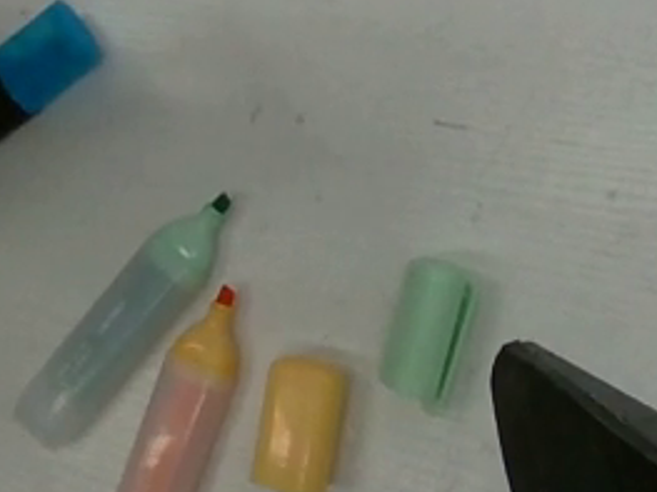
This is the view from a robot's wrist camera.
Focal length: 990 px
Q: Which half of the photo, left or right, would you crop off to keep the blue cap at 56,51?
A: right
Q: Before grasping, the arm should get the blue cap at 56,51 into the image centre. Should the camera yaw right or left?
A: left
